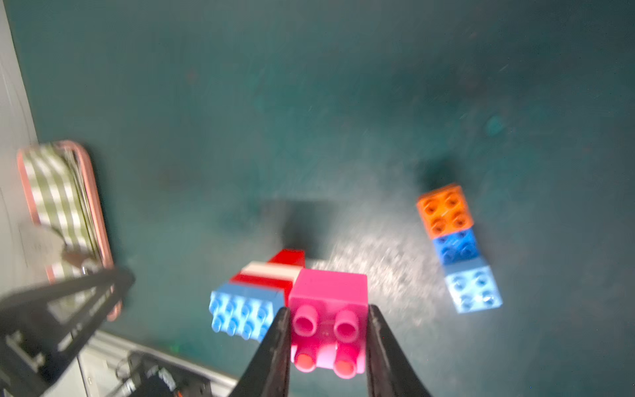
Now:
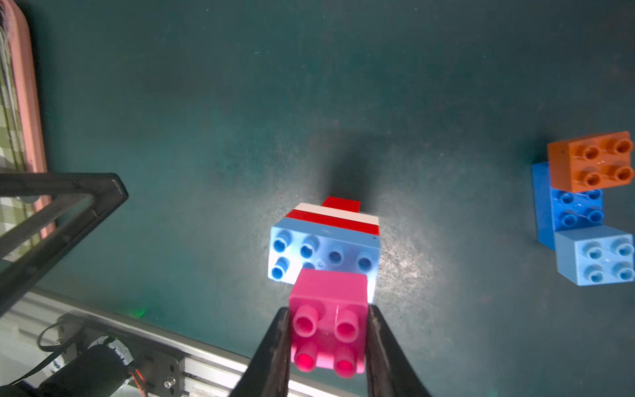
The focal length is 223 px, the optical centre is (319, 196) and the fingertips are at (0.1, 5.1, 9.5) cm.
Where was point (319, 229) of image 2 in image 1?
[246, 290]
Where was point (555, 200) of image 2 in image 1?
[434, 241]
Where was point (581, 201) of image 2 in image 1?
[454, 239]
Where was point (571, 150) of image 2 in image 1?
[422, 206]
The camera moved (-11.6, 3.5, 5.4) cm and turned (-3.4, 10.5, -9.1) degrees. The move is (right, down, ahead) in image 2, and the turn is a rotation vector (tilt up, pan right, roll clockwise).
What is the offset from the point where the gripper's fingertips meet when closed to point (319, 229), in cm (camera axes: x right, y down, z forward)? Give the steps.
Same point in image 1: (246, 290)
Lens distortion: small
Corrected for the turn = (246, 290) rotated by (3.4, -10.5, 9.1) degrees = (185, 265)
Shift in x = 185 − 319 = -134 px
Pixels from centre = 185 − 319 = -134 px
Depth = (focal length × move right − pixels from centre × move ahead) ÷ shift = (223 × (-11.6) − (-134) × 5.4) ÷ (-134) = (-2586.8 − (-723.6)) ÷ (-134) = -1863.2 ÷ (-134) = 13.9 cm
Right of the camera = (x − centre x) × depth ÷ focal length = (319 − 319) × 13.9 ÷ 223 = 0.0 cm
Down from the camera = (y − centre y) × depth ÷ focal length = (229 − 196) × 13.9 ÷ 223 = 2.1 cm
Offset = (right, down, depth) − fingertips = (0.0, 2.1, 13.9) − (0.1, 5.1, 9.5) = (-0.1, -3.0, 4.4) cm
Between the fingers? no
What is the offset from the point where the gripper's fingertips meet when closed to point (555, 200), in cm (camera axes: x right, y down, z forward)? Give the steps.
Same point in image 1: (434, 241)
Lens distortion: small
Corrected for the turn = (434, 241) rotated by (3.4, -10.5, 9.1) degrees = (379, 238)
Shift in x = 379 − 555 = -176 px
Pixels from centre = 379 − 319 = 60 px
Depth = (focal length × move right − pixels from centre × move ahead) ÷ shift = (223 × (-11.6) − 60 × 5.4) ÷ (-176) = (-2586.8 − 324) ÷ (-176) = -2910.8 ÷ (-176) = 16.5 cm
Right of the camera = (x − centre x) × depth ÷ focal length = (555 − 319) × 16.5 ÷ 223 = 17.5 cm
Down from the camera = (y − centre y) × depth ÷ focal length = (200 − 196) × 16.5 ÷ 223 = 0.3 cm
Offset = (right, down, depth) − fingertips = (17.5, 0.3, 16.5) − (0.1, 5.1, 9.5) = (17.4, -4.8, 7.0) cm
Between the fingers? no
